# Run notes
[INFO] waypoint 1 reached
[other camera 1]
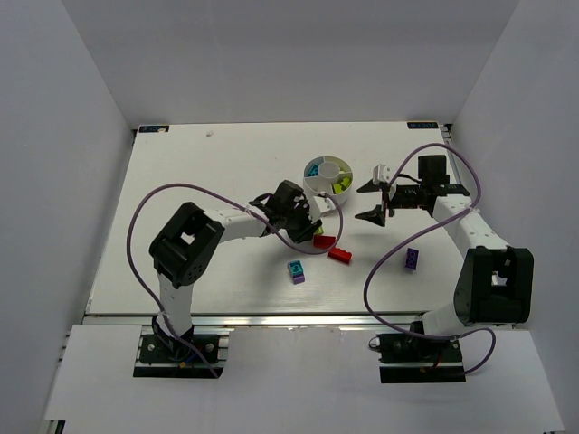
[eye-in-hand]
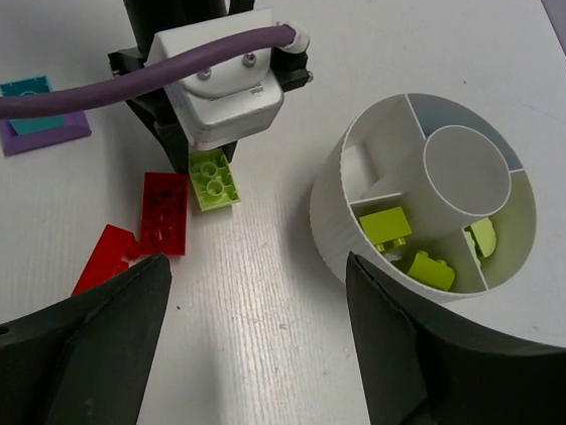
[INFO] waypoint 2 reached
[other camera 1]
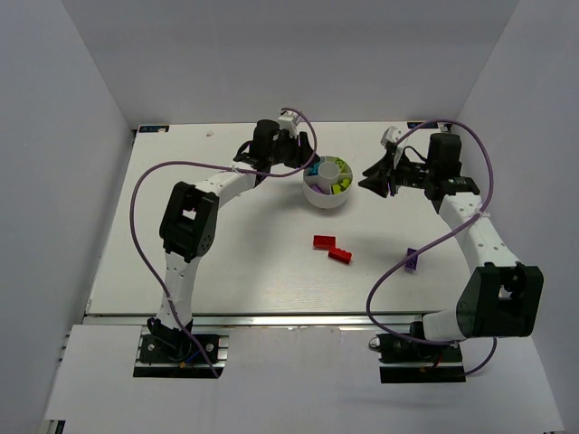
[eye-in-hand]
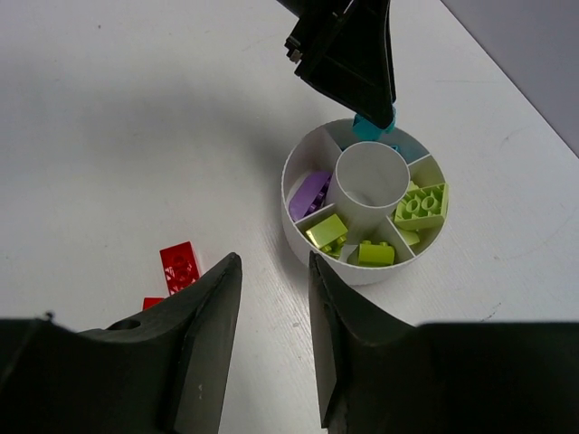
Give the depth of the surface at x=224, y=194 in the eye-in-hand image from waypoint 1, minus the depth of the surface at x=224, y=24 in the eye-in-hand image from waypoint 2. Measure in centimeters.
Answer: -20.2
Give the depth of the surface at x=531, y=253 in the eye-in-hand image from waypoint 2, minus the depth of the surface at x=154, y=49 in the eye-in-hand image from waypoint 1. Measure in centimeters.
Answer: 23.3
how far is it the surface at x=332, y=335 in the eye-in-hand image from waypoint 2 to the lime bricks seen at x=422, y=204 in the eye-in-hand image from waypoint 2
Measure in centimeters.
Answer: 25.9
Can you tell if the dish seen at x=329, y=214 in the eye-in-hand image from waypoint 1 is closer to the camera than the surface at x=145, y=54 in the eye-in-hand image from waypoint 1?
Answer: No.
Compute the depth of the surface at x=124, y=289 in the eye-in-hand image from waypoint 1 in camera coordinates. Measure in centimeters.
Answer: 10.4
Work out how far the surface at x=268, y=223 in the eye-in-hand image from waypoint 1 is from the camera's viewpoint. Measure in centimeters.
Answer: 32.8
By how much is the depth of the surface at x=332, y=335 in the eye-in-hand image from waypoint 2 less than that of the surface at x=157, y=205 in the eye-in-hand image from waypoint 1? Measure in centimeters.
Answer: 21.1
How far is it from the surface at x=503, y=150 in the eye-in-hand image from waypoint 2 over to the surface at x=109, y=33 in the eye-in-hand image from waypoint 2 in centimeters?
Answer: 56.0
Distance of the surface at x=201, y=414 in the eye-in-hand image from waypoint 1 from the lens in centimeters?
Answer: 26.6
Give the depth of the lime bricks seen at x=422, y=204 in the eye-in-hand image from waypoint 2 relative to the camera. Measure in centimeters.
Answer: 31.1
